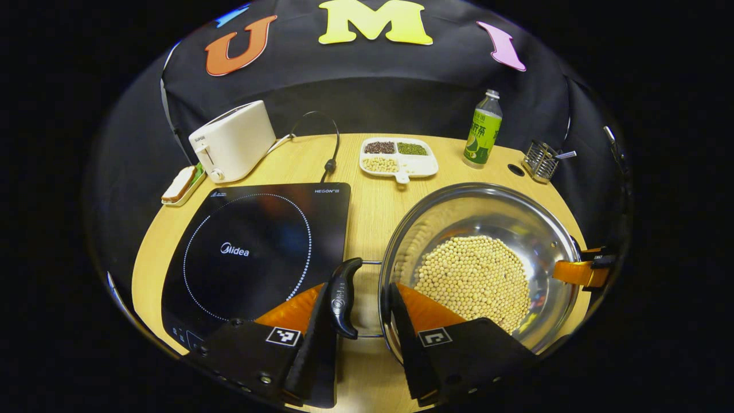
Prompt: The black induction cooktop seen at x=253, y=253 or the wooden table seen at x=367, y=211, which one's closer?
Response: The black induction cooktop.

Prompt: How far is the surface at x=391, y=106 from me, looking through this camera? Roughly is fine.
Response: ~47 cm.

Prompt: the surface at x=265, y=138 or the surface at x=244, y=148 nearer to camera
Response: The surface at x=244, y=148.

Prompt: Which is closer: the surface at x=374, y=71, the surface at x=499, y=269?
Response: The surface at x=499, y=269.

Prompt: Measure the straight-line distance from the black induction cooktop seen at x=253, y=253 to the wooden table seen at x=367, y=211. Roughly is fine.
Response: ~16 cm.

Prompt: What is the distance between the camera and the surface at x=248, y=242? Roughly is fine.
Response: ~17 cm.

